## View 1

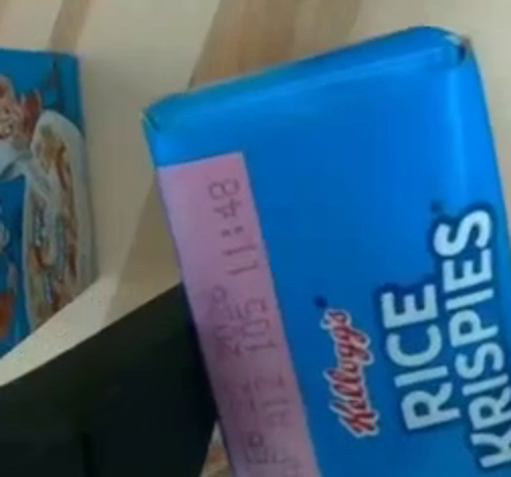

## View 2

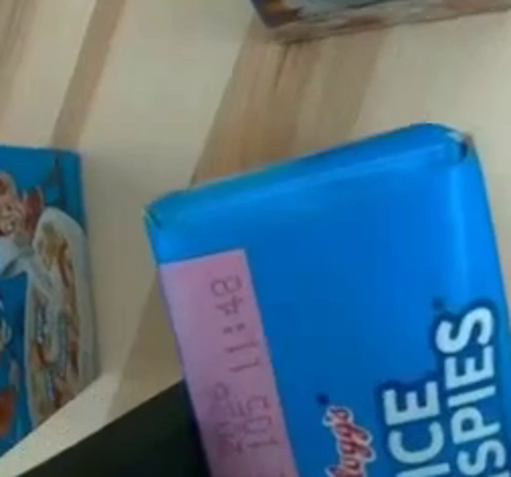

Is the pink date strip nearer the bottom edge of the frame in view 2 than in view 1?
yes

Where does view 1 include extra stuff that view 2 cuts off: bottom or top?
bottom

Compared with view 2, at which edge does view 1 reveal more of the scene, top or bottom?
bottom

